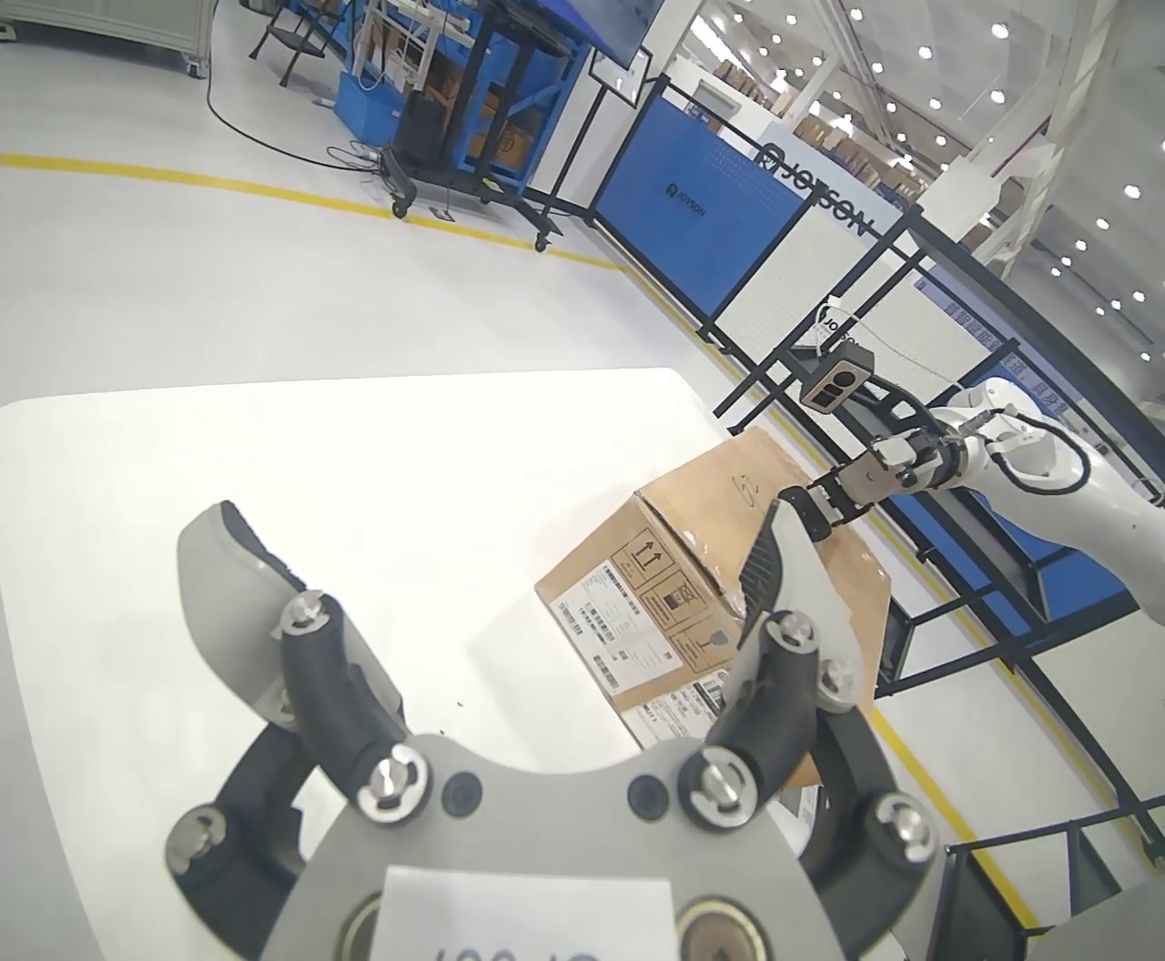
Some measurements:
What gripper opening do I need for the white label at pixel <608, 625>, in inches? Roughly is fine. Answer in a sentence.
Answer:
The estimated width of the white label at pixel <608, 625> is 4 inches.
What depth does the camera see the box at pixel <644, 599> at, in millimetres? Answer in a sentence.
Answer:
The distance from the camera to the box at pixel <644, 599> is 339 millimetres.
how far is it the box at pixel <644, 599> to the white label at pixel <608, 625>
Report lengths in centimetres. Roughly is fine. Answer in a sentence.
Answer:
The straight-line distance between the box at pixel <644, 599> and the white label at pixel <608, 625> is 5 centimetres.
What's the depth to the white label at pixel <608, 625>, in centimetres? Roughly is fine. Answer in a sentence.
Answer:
Along the camera's viewing axis, the white label at pixel <608, 625> is 37 centimetres out.
